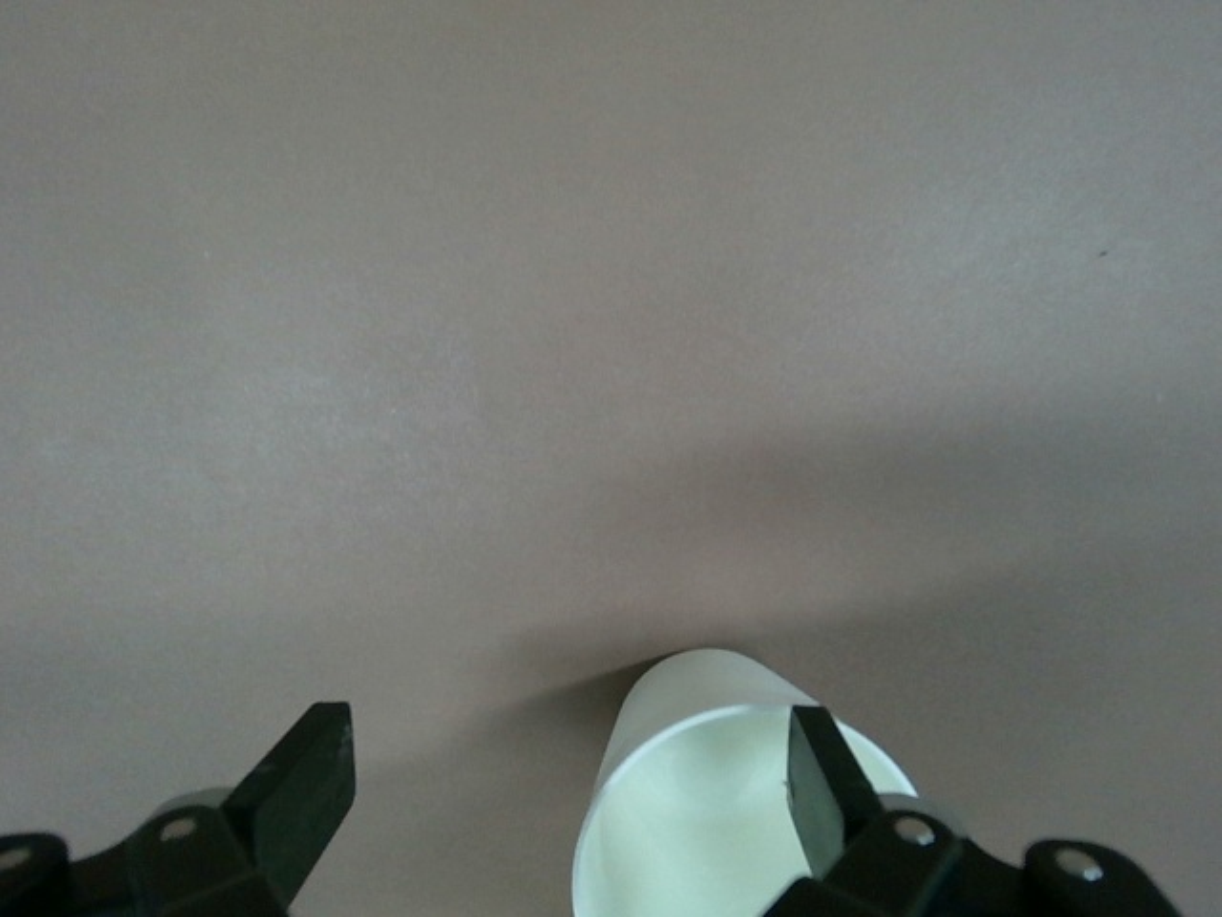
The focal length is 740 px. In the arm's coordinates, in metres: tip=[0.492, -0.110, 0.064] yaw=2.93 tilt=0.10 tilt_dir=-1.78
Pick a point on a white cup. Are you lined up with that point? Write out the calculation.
White cup: pixel (690, 831)
Where the gripper would land: (585, 664)
Gap right in the picture ≈ 0.031 m
Gap up in the picture ≈ -0.051 m
Picture right, in the arm's axes = (cos(yaw), sin(yaw)) = (cos(2.93), sin(2.93)) = (-0.978, 0.210)
Picture up, in the arm's axes = (-sin(yaw), cos(yaw)) = (-0.210, -0.978)
Move = gap right · picture right + gap up · picture up = 0.031 · (-0.978, 0.210) + (-0.051) · (-0.210, -0.978) = (-0.020, 0.056) m
New position = tip + move = (0.492, -0.110) + (-0.020, 0.056) = (0.472, -0.054) m
Distance to move = √((-0.020)² + 0.056²) = 0.059 m
Lined up (within 0.02 m)? 0.059 ≥ 0.02, so no
